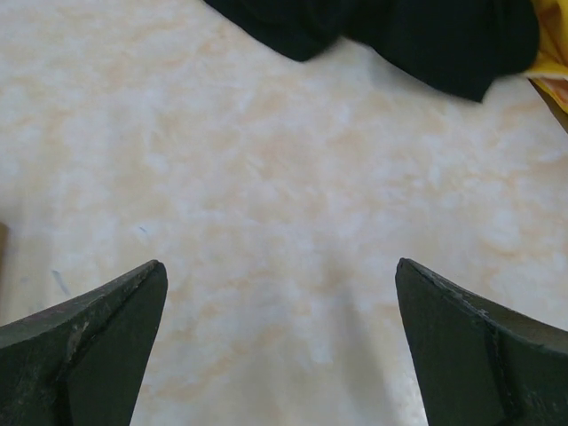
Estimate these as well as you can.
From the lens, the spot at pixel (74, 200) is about 11.8 inches away.
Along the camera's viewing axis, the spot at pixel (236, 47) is 13.8 inches out.
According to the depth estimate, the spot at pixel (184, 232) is 10.8 inches from the camera.
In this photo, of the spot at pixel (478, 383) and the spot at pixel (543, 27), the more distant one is the spot at pixel (543, 27).
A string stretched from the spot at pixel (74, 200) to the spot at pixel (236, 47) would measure 7.5 inches.
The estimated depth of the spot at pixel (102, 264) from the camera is 10.7 inches.
